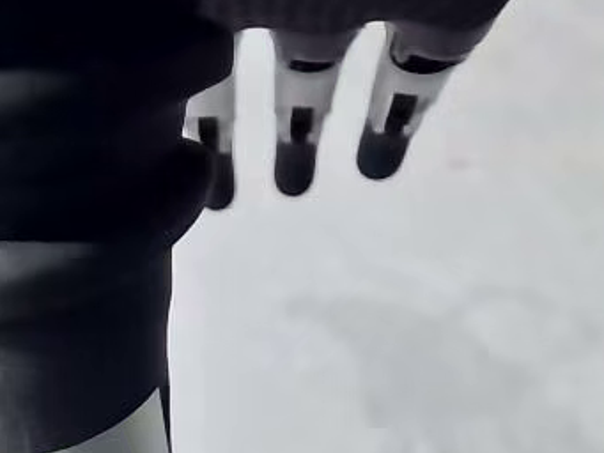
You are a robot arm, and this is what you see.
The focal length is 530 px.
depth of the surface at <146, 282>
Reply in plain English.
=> Maybe 6.6 centimeters.
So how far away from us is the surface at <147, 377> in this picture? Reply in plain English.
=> Roughly 7.3 centimeters from the viewpoint.
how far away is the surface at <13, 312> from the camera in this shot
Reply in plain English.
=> About 5.4 centimeters from the camera.
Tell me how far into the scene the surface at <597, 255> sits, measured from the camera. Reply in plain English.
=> The camera is 45.5 centimeters from the surface at <597, 255>.
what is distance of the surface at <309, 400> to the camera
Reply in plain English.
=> It's about 30.6 centimeters away.
